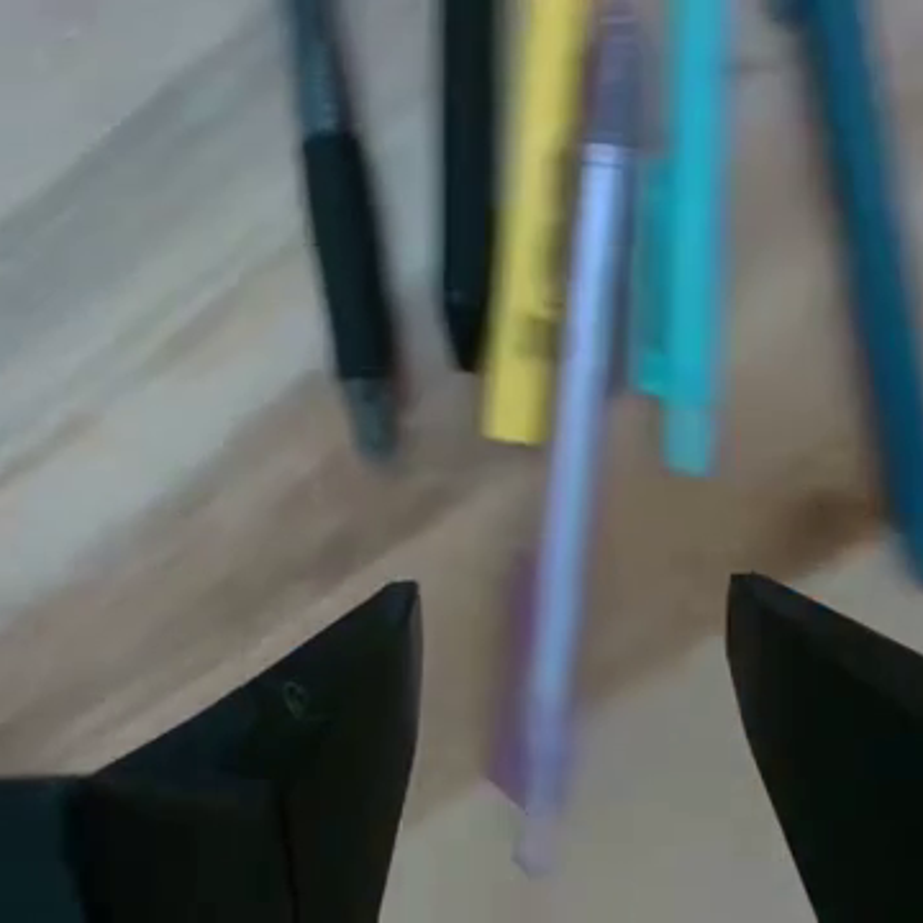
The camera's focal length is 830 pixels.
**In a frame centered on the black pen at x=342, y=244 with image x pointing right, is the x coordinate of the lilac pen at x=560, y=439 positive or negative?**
Positive.

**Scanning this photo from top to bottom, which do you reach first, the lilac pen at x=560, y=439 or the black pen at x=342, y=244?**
The black pen.

